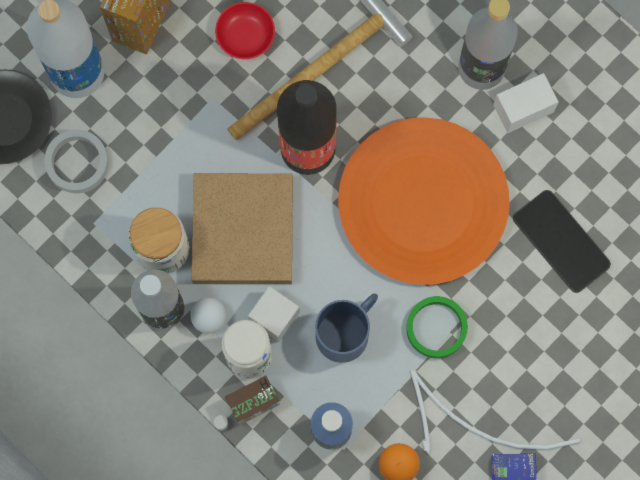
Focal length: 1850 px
Input: What depth does the camera see the ball at (x=208, y=315) at?
Output: 282 cm
Input: Please compute the straight-line distance between the ball at (x=208, y=315) and the phone at (x=561, y=241).
Output: 56 cm
Input: What's the range from the camera to the bottle at (x=307, y=126)?
Output: 268 cm
Input: what is distance of the surface at (x=314, y=155) to the camera
Output: 280 cm
Input: How far from the camera would you say the phone at (x=561, y=241) is?
Output: 289 cm
Input: how far is the surface at (x=123, y=310) from the bottle at (x=307, y=126) in real life
Output: 45 cm
Input: Distance of the surface at (x=497, y=206) from the lens?
Output: 289 cm
